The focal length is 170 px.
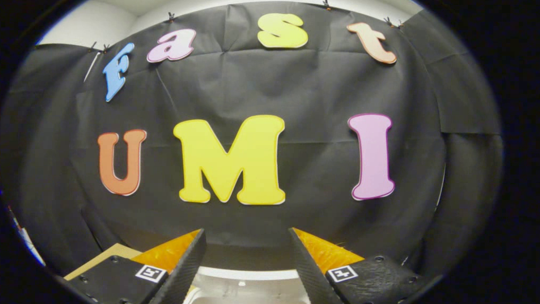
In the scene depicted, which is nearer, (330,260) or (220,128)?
(330,260)

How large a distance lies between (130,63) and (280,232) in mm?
1046

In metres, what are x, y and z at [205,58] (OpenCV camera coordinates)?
(-0.220, -0.388, 0.493)

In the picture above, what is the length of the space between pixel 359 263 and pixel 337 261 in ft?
0.064

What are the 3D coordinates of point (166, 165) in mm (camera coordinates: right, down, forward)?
(-338, 49, 481)

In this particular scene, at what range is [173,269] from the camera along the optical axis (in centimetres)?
6.3

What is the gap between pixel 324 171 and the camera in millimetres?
483

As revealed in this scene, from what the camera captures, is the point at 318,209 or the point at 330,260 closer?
the point at 330,260

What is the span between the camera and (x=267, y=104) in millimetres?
492

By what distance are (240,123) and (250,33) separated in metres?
0.423

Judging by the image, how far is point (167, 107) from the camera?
0.486m

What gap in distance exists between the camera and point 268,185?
0.488 metres

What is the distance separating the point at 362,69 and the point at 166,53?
763 mm

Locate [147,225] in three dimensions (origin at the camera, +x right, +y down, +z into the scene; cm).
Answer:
(-46.5, 32.1, 46.9)

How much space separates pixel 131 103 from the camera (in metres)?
0.484

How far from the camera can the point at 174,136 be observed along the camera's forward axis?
0.484m

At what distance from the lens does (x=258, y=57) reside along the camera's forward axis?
49.5cm

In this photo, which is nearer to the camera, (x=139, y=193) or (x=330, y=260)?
(x=330, y=260)

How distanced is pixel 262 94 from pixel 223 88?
0.414 feet

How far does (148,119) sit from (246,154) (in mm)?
391

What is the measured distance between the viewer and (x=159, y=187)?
478 mm
